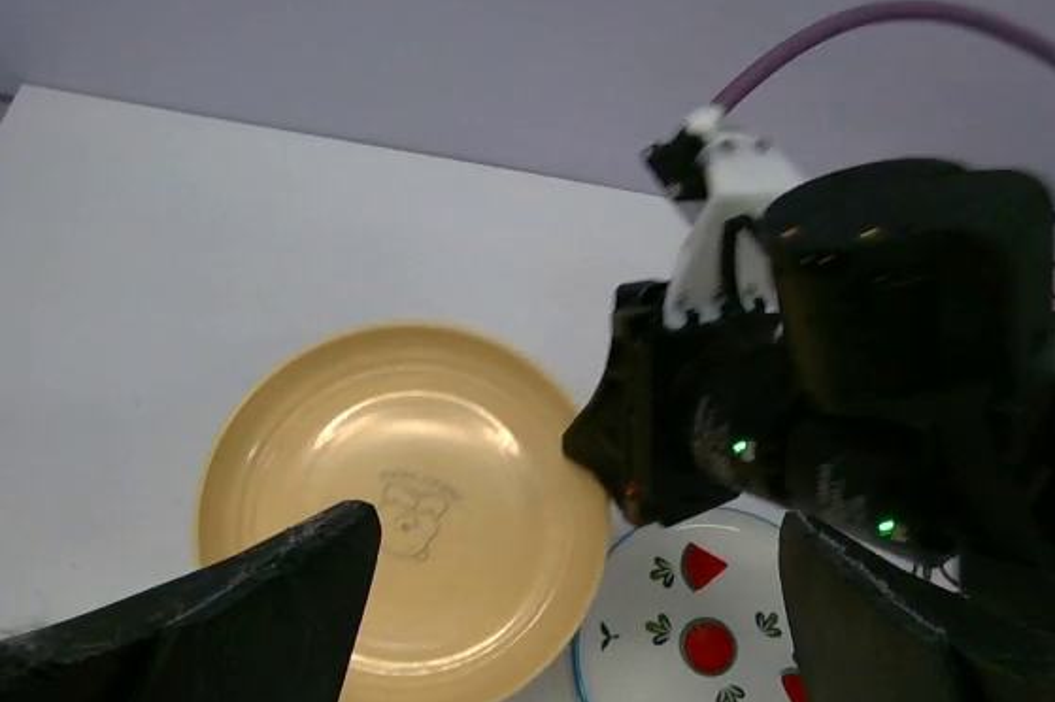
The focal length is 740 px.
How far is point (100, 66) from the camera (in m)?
0.59
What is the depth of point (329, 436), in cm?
38.6
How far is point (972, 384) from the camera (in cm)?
18.9
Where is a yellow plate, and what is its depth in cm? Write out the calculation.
Location: (425, 423)
Edge pixels: (286, 367), (544, 665)
Span in pixels = sqrt((544 - 286)^2 + (665 - 367)^2) = 394 px
True span: about 19.6 cm
Distance from the camera = focal length * true span / span in pixels = 740 * 19.6 / 394 = 36.8 cm
